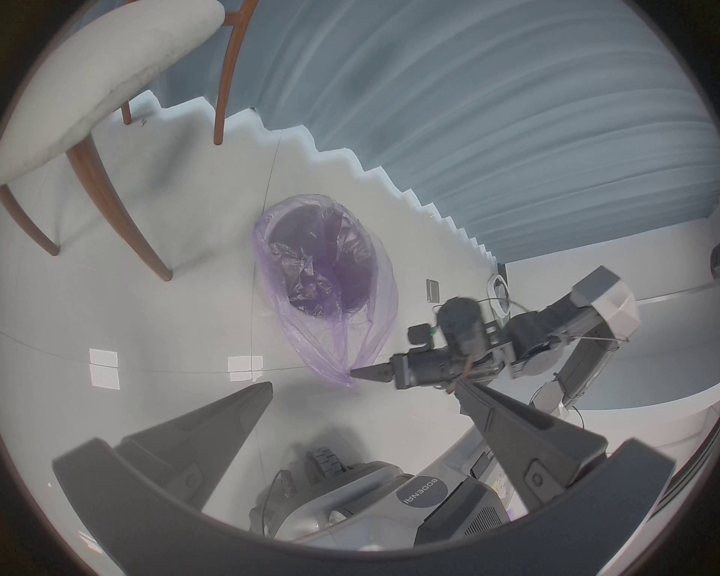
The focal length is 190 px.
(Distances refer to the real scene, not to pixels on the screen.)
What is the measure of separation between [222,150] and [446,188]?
0.940 m

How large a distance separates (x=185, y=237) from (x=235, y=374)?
36.2cm

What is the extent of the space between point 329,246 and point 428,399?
898 mm

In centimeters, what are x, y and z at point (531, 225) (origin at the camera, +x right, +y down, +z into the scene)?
(120.0, -43.7, 103.2)

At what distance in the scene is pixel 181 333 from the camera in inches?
13.58

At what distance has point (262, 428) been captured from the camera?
0.418m

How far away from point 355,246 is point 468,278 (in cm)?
123.2

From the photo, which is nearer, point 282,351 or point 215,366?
point 215,366

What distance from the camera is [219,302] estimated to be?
1.347 ft

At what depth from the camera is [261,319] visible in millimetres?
472

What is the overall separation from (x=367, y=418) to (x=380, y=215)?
811 mm

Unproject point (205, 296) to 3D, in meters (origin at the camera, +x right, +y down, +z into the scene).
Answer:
(-0.369, 0.017, 0.392)

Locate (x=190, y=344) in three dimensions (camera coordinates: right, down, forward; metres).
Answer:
(-0.394, 0.130, 0.354)

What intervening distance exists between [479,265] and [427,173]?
113.6cm

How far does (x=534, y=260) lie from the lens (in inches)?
63.60

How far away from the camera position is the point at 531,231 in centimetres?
111.3

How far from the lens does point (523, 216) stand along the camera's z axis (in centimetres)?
94.3

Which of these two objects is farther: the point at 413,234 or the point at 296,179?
the point at 413,234

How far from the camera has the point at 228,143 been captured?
0.438 m

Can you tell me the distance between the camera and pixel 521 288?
1746 millimetres

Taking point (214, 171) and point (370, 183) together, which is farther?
point (370, 183)

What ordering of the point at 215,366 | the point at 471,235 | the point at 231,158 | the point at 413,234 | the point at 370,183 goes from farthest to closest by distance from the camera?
the point at 471,235 → the point at 413,234 → the point at 370,183 → the point at 231,158 → the point at 215,366

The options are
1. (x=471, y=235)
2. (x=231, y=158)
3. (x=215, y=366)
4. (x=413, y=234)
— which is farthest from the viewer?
(x=471, y=235)
